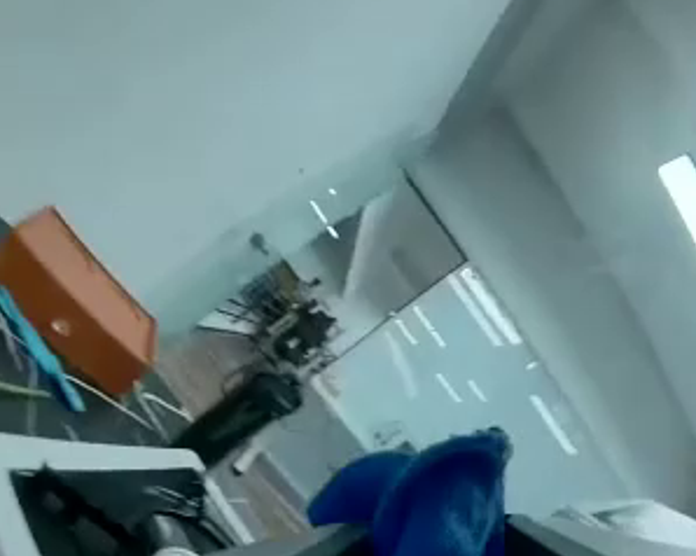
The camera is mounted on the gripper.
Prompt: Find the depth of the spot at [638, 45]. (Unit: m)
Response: 1.515 metres

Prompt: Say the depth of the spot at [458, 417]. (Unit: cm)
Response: 255.2 centimetres

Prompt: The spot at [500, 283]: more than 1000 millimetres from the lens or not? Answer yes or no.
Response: yes

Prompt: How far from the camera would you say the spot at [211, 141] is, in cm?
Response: 135.2 centimetres

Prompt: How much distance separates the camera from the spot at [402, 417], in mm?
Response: 2555 millimetres

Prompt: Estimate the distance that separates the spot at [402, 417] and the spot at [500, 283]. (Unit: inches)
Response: 53.2 inches

